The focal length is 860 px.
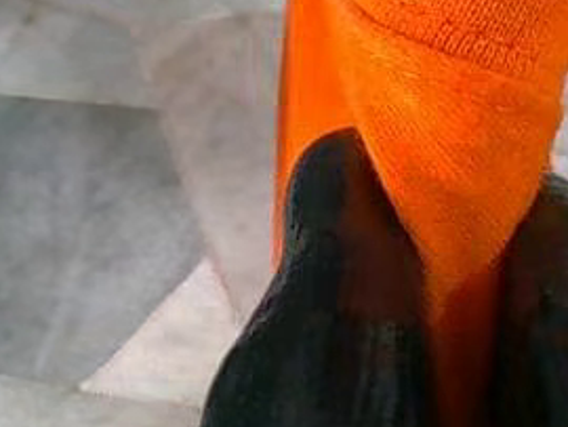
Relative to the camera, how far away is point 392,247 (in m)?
0.066

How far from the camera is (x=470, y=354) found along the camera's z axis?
70mm

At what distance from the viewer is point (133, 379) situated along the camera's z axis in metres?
0.822

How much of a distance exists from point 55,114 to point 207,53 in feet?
0.591

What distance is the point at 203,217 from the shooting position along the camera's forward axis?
34.21 inches

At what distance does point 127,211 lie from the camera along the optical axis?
0.892 metres

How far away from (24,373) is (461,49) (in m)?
0.849

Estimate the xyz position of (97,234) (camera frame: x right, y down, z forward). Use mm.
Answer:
(-187, 19, 890)

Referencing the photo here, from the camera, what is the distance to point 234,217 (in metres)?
0.860

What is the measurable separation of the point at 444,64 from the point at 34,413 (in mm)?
833

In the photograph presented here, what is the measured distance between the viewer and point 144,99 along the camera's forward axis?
94.2 cm

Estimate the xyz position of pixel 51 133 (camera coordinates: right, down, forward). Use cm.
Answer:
(-25.3, -9.0, 95.4)

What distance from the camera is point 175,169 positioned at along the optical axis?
899 mm

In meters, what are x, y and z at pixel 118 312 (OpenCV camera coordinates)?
(-0.158, 0.093, 0.852)

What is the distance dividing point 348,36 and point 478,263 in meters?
0.021

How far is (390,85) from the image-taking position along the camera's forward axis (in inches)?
2.57
